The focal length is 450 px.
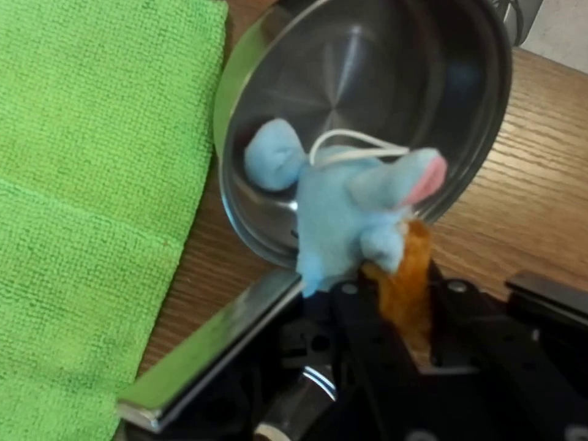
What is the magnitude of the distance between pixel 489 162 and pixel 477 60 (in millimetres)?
59

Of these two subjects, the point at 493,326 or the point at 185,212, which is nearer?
the point at 493,326

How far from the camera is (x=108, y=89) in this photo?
19.8 centimetres

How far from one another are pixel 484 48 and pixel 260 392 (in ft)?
0.448

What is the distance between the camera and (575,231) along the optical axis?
207mm

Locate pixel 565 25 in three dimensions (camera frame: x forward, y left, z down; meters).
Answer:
(0.924, -0.577, -0.415)

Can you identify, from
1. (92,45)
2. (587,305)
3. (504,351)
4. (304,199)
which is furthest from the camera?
(92,45)

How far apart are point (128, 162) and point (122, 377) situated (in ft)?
0.306

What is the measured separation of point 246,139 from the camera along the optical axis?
16.3cm

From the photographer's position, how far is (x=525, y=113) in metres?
0.204

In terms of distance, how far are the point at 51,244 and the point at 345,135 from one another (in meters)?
0.134

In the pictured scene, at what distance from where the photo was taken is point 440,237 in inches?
8.03

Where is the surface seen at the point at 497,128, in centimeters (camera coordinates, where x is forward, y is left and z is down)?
(17.2, -8.0, -3.6)

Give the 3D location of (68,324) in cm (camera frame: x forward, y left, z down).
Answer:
(20.0, 9.7, 4.5)

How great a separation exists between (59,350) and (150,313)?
0.041 meters

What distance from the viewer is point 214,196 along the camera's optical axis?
202mm

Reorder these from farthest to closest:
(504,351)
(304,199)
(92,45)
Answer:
(92,45) > (304,199) > (504,351)

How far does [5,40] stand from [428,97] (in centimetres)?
17.3

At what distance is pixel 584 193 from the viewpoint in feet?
0.678

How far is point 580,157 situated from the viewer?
0.675ft

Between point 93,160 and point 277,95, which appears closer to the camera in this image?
point 277,95

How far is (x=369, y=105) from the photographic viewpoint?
176 millimetres

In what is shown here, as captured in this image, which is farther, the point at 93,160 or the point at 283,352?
the point at 93,160
